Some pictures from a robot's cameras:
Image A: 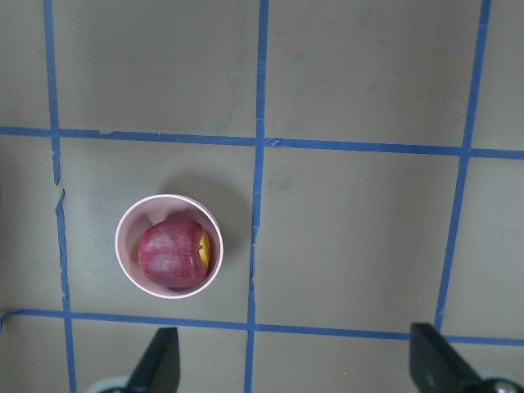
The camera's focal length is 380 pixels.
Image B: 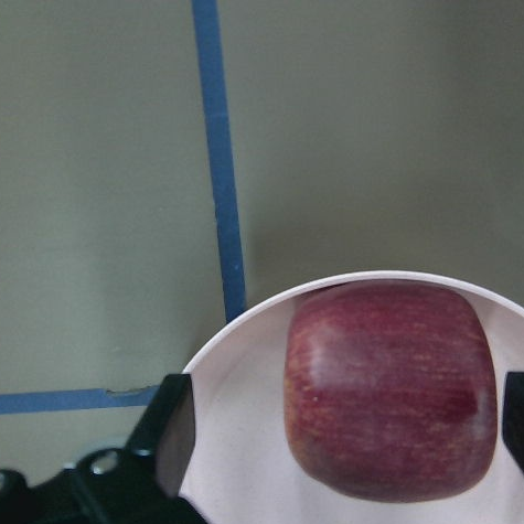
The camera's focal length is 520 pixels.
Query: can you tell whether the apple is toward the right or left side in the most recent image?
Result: right
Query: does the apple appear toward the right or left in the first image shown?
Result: left
